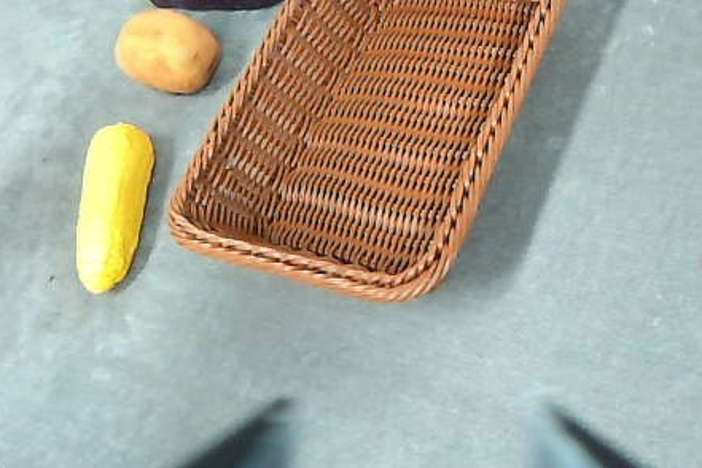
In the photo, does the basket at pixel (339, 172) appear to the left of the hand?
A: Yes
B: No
A
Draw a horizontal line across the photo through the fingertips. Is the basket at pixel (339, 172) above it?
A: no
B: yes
B
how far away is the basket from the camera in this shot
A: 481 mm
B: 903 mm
A
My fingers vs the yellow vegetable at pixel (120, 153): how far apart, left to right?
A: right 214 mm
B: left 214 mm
B
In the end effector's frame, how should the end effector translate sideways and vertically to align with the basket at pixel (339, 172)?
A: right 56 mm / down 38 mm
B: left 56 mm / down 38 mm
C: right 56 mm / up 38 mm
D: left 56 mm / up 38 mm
B
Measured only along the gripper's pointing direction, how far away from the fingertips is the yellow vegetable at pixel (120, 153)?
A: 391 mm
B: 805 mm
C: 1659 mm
A
